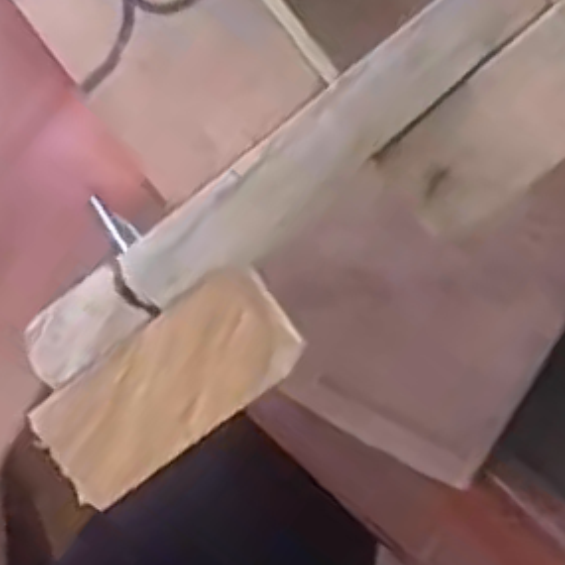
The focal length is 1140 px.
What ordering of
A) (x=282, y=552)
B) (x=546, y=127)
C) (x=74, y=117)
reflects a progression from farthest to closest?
(x=282, y=552) > (x=74, y=117) > (x=546, y=127)

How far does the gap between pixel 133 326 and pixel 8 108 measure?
70 mm

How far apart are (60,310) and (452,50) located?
87 millimetres

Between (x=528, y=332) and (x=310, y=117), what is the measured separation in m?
0.160

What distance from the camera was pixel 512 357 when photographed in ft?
1.116

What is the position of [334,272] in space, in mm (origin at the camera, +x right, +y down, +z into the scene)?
(16, -3, 353)

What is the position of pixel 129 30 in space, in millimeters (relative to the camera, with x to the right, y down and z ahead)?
(-31, -51, 231)

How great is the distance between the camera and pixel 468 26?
8.09 inches

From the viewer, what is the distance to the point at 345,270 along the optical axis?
35.3 cm

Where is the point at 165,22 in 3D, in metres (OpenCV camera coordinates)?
(-0.023, -0.052, 0.230)

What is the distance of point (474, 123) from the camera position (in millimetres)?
211

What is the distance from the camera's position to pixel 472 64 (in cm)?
20.7

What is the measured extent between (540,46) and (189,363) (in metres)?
0.086

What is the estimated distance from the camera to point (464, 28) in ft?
0.674

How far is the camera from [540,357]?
0.344 m

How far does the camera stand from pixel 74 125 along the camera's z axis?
0.855 feet

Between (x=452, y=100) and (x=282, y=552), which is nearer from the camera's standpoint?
(x=452, y=100)

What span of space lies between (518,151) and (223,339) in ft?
0.212

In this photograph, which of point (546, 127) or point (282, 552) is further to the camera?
point (282, 552)

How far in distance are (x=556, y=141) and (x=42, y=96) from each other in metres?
0.116

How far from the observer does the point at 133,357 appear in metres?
0.215

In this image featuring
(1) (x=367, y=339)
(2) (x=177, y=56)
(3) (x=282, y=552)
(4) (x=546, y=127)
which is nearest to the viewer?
(4) (x=546, y=127)

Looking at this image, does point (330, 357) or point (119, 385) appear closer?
point (119, 385)
